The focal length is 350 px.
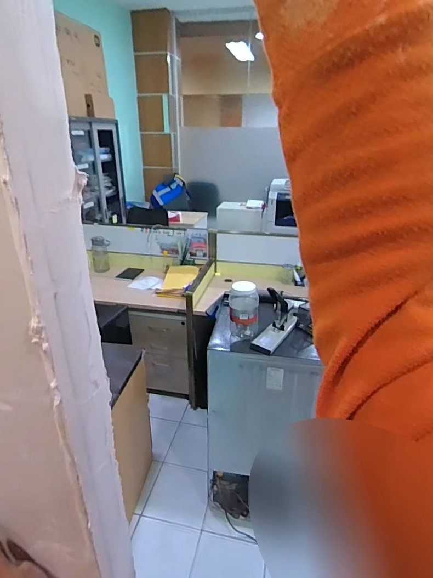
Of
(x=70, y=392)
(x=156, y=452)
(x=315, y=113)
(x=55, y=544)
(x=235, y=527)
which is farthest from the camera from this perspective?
(x=156, y=452)

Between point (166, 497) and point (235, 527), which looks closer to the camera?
point (235, 527)

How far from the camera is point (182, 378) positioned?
219.3 cm

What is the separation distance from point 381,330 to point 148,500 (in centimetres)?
185.8

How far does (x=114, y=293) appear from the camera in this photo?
2.242 meters

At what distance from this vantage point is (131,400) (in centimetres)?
149.6

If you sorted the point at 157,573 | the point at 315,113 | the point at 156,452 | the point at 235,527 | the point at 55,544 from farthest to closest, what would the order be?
the point at 156,452
the point at 235,527
the point at 157,573
the point at 55,544
the point at 315,113

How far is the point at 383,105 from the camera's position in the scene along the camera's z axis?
162 mm

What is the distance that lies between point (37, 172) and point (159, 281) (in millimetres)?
2044

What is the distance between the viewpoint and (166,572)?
130.6 cm

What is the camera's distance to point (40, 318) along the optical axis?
21.2 cm

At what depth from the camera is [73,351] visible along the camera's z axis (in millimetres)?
249

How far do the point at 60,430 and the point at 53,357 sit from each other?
66 mm

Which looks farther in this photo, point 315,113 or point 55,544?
point 55,544

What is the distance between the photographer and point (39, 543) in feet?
1.089

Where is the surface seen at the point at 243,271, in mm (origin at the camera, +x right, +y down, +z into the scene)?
(177, -119, 2309)

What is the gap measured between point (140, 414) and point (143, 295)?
0.791 m

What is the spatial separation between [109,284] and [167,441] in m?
1.057

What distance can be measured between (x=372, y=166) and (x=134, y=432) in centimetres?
163.3

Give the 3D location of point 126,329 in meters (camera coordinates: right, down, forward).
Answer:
(-0.565, 0.253, 2.172)

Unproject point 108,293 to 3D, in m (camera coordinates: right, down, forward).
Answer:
(-0.698, 0.030, 2.246)

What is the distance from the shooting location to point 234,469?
1440 millimetres

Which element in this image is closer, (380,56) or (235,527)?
(380,56)
